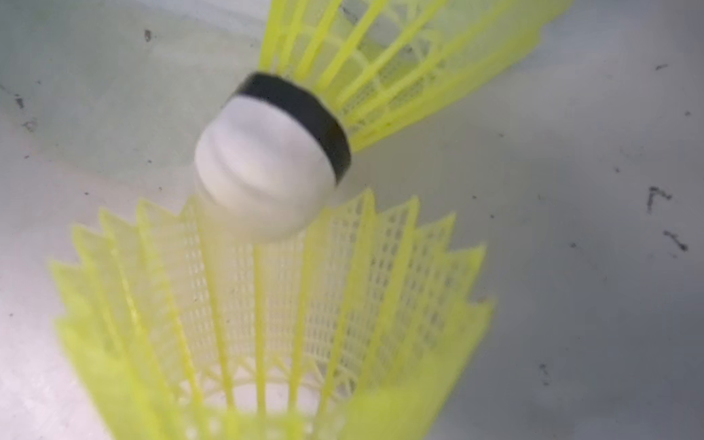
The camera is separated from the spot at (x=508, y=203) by 14.4 cm.
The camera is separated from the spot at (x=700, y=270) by 14.8 cm.
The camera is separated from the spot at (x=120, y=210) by 13.5 cm.
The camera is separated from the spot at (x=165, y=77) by 13.7 cm.
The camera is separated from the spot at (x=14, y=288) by 13.1 cm.
